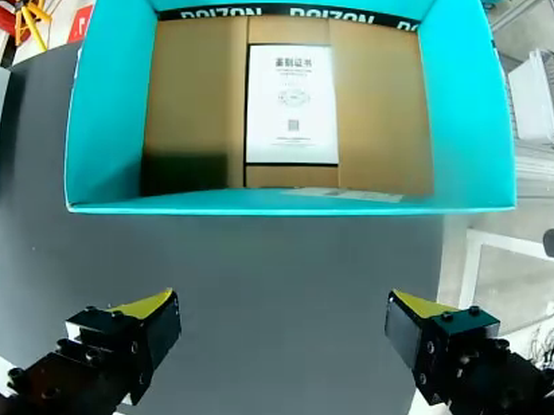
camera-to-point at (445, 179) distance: 31 centimeters
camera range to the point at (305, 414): 37 centimeters
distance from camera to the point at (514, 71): 39 centimeters
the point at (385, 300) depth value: 36 centimeters
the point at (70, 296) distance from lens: 36 centimeters
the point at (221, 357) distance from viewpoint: 36 centimeters
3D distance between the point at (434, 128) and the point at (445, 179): 7 centimeters
